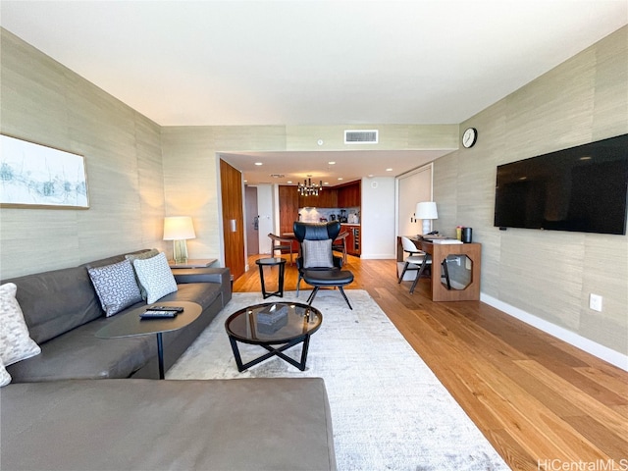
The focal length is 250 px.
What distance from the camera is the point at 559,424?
4.64ft

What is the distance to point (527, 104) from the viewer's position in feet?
8.66

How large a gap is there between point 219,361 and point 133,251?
1799mm

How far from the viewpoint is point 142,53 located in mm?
2027

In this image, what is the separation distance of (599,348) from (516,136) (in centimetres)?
214

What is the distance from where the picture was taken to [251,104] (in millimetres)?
3004

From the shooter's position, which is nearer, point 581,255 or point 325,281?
point 581,255

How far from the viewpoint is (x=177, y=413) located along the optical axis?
977 mm

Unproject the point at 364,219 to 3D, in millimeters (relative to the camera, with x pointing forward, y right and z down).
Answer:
(6562, 1309, -419)

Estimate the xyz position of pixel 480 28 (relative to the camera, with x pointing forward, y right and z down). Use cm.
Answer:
(181, 119, -147)

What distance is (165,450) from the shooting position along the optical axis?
81 centimetres

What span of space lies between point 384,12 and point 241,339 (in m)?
2.34

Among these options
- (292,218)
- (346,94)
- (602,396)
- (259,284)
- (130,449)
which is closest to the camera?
(130,449)

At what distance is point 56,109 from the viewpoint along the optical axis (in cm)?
206

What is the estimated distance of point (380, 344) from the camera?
7.45 feet

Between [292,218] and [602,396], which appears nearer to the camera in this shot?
[602,396]

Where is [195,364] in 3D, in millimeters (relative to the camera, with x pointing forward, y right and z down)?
(1993, -930, 1015)

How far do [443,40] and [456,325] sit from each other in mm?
2588

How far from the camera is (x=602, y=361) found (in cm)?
198

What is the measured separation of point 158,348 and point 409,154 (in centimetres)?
414

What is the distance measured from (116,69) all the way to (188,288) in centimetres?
209

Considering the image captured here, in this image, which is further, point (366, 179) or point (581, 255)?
point (366, 179)

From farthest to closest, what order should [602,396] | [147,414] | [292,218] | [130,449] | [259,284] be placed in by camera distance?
[292,218] → [259,284] → [602,396] → [147,414] → [130,449]
